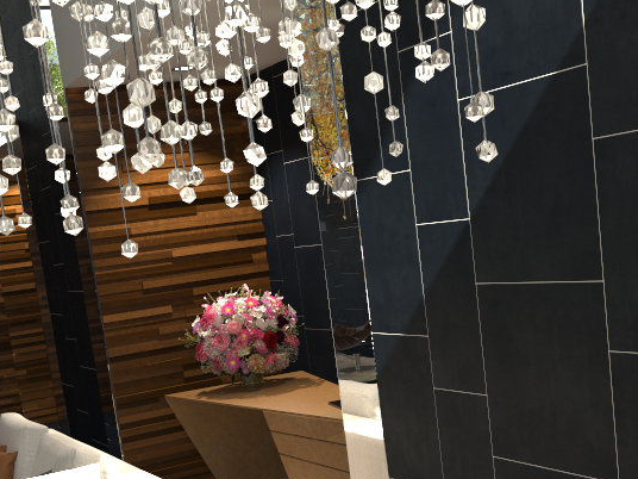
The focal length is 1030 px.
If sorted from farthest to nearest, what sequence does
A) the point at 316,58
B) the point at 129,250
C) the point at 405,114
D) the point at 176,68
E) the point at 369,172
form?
the point at 176,68, the point at 316,58, the point at 369,172, the point at 405,114, the point at 129,250

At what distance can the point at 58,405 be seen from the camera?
8301mm

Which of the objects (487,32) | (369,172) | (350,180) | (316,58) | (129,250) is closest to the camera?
(350,180)

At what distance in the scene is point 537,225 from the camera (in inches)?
117

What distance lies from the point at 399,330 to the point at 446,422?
0.39 m

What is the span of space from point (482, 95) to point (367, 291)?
1750 millimetres

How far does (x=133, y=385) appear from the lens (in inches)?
275

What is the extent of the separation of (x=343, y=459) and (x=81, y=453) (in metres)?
1.33

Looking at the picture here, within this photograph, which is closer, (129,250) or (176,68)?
(129,250)

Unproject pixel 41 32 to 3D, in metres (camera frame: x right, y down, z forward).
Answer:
(-0.50, -0.37, 1.93)

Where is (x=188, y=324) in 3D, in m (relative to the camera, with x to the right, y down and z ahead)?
(-0.91, 0.60, 7.17)

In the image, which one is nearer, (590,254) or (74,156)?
(590,254)

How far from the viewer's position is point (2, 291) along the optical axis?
10767 mm

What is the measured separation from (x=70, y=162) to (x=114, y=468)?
10.8 ft

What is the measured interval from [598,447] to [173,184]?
1.43 m

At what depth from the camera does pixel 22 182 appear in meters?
8.25

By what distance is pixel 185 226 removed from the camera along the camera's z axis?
284 inches

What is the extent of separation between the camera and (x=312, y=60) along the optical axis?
399cm

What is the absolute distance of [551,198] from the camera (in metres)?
2.91

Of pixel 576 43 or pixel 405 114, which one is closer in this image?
pixel 576 43

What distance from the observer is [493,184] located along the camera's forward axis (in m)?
3.12

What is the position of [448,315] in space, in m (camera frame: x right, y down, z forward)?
(0.42, 0.25, 3.39)

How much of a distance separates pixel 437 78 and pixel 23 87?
517 cm
